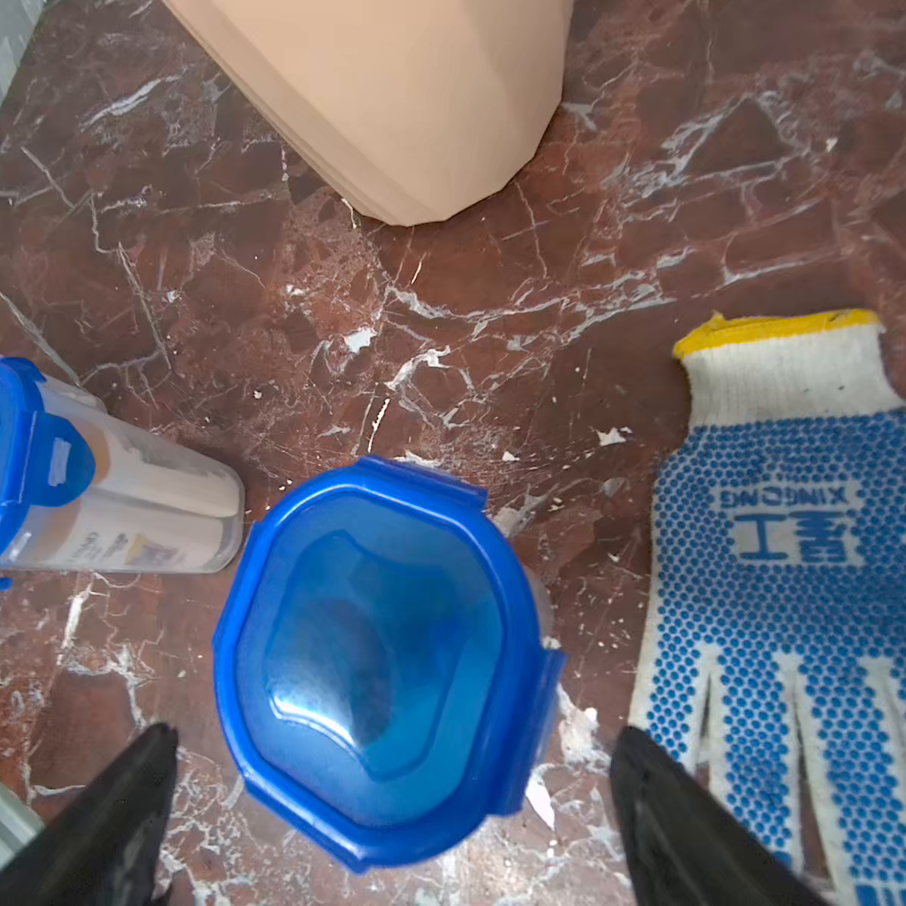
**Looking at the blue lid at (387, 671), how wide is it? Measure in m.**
0.085m

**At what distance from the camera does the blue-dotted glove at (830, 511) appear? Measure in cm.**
21.2cm

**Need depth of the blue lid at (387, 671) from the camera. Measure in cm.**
11.9cm

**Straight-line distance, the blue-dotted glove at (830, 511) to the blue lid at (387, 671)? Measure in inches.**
8.2in

